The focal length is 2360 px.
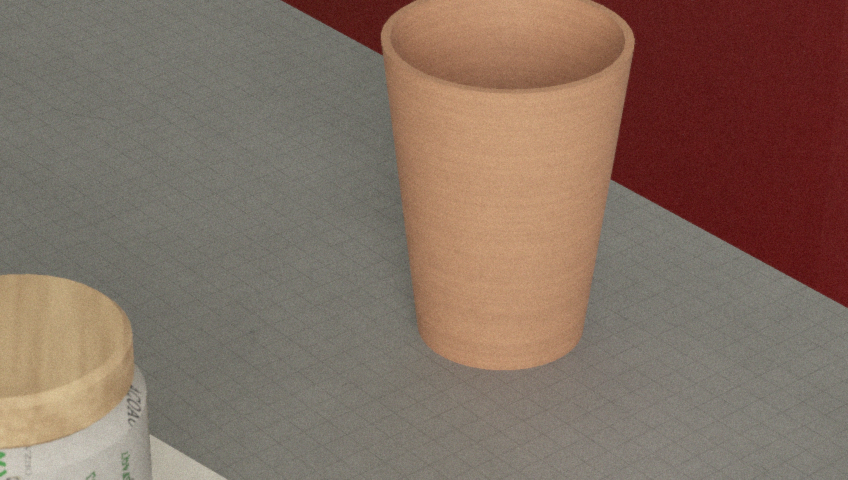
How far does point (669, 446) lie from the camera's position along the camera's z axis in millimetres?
742

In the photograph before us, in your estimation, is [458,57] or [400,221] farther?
[400,221]

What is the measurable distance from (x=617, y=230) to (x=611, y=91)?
13.5 cm

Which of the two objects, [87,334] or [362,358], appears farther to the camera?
[362,358]

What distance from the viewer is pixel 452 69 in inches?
31.07

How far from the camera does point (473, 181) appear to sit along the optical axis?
0.737 m

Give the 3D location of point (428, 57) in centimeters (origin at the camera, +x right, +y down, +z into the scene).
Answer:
(0.1, -6.0, 78.1)

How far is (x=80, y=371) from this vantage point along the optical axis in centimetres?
58.2

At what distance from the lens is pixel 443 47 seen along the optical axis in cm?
78.4

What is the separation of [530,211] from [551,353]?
0.062 m

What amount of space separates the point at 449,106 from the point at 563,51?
0.247 feet

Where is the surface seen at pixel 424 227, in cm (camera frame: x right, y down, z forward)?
(0.0, -0.4, 76.0)

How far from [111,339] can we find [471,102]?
16.9 cm

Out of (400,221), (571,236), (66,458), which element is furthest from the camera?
(400,221)

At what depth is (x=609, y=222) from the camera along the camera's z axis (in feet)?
2.842

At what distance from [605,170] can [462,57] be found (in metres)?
0.069

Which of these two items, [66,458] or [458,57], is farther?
[458,57]

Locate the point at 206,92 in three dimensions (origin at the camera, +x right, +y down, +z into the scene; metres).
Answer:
(-0.088, -0.060, 0.957)

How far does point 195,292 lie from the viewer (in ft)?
2.696

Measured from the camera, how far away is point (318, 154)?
0.911 meters

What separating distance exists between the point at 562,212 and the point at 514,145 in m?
0.033

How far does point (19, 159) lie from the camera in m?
0.906

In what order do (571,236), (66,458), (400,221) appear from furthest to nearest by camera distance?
(400,221), (571,236), (66,458)
